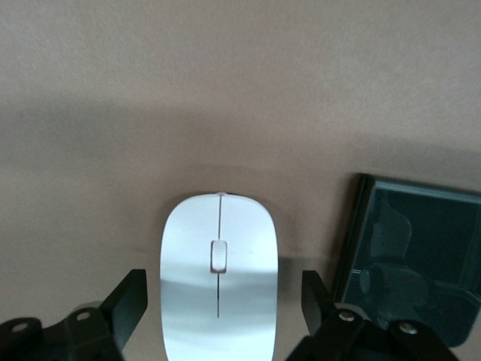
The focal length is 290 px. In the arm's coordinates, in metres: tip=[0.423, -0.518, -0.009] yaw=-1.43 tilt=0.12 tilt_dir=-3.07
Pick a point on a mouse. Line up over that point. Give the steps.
Mouse: pixel (219, 259)
Where the gripper would land: (224, 293)
Offset right in the picture ≈ 0.001 m
Offset up in the picture ≈ 0.034 m
Picture right, in the arm's axes = (cos(yaw), sin(yaw)) = (cos(-1.43), sin(-1.43)) = (0.140, -0.990)
Picture up, in the arm's axes = (-sin(yaw), cos(yaw)) = (0.990, 0.140)
Move = offset right × picture right + offset up × picture up = 0.001 × (0.140, -0.990) + 0.034 × (0.990, 0.140) = (0.034, 0.004) m
Target = tip + move = (0.423, -0.518) + (0.034, 0.004) = (0.457, -0.514) m
Distance to move = √(0.034² + 0.004²) = 0.034 m
Lined up to begin with (within 0.02 m)? 0.034 ≥ 0.02, so no
